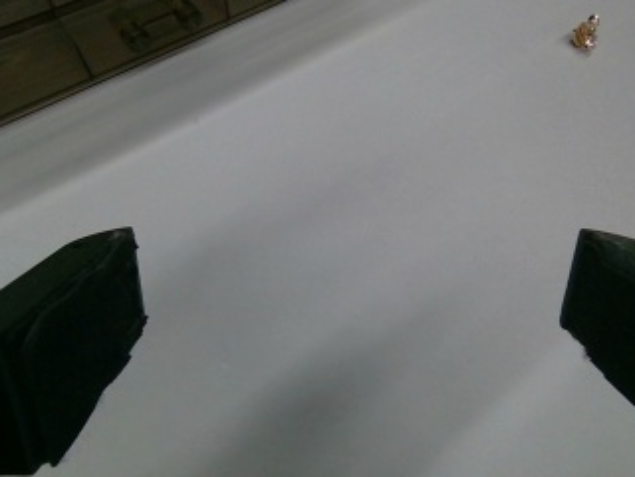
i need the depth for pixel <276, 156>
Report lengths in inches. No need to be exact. 7 inches
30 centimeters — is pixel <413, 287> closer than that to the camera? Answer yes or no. yes
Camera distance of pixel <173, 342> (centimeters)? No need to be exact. 15 centimeters
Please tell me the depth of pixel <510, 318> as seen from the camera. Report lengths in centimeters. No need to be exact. 16 centimeters
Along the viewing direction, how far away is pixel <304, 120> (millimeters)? 193 millimeters
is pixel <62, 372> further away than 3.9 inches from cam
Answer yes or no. no
